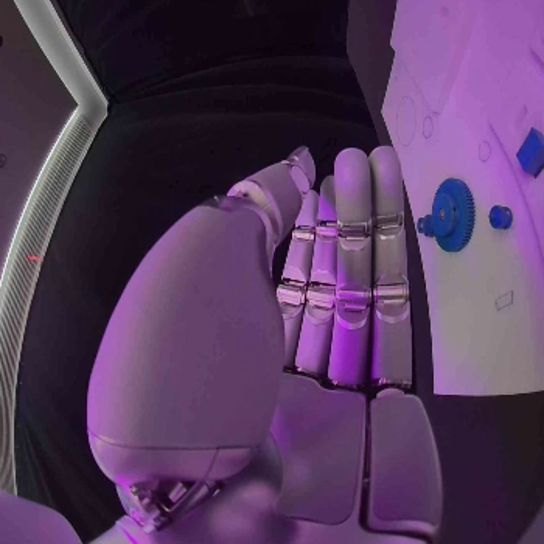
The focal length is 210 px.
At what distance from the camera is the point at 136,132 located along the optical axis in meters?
0.895

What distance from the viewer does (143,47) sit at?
0.862 m

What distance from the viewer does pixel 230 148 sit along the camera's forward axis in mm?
679

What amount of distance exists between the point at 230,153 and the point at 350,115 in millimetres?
431

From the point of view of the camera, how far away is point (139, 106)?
1004 millimetres

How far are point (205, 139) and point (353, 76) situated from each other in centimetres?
63.7

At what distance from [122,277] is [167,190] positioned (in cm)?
30.6

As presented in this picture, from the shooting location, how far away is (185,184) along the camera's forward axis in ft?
2.222

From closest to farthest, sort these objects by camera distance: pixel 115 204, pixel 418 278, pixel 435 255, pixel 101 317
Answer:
pixel 435 255 < pixel 418 278 < pixel 101 317 < pixel 115 204

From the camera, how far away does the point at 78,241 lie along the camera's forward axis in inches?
29.12

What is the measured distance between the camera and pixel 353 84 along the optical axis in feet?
2.144

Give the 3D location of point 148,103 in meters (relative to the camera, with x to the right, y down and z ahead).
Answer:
(-0.753, -0.825, 0.977)

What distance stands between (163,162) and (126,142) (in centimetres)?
43.4

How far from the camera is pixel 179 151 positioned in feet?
2.435

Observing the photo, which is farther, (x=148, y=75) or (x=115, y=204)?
(x=148, y=75)

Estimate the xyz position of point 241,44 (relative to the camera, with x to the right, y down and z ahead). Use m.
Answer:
(-0.137, -0.931, 0.813)

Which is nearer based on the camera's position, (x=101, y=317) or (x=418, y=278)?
(x=418, y=278)

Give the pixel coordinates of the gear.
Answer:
(451, 212)
